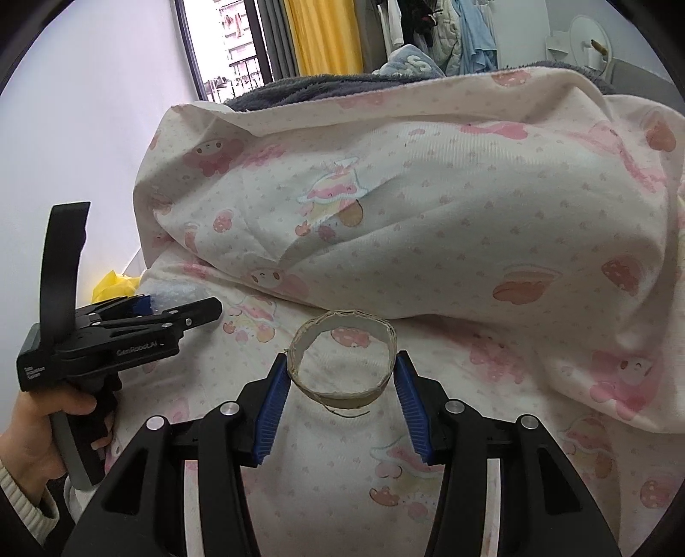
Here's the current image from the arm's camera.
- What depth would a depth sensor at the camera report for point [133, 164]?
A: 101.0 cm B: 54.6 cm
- A: 101.0 cm
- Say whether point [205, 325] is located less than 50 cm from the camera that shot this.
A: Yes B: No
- A: Yes
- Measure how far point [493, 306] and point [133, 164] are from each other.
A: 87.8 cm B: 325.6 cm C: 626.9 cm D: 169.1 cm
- D: 169.1 cm
